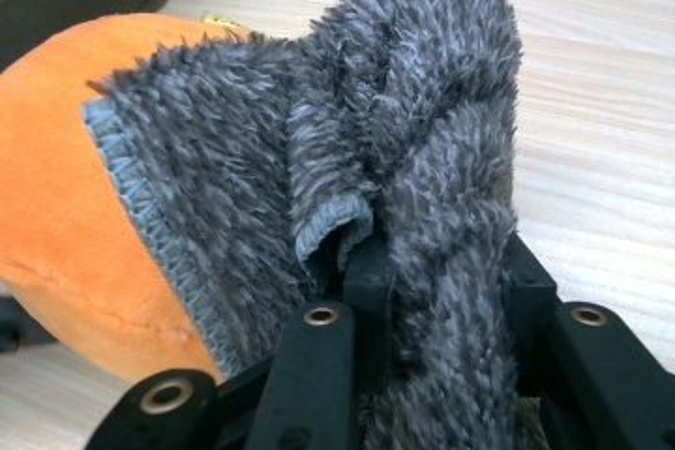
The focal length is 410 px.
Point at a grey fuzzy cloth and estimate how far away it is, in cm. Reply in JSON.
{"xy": [280, 145], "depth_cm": 9.4}
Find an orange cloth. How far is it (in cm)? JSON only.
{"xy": [81, 276], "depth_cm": 12.2}
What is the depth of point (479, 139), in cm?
8.5
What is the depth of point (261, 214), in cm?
9.2
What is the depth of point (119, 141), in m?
0.085
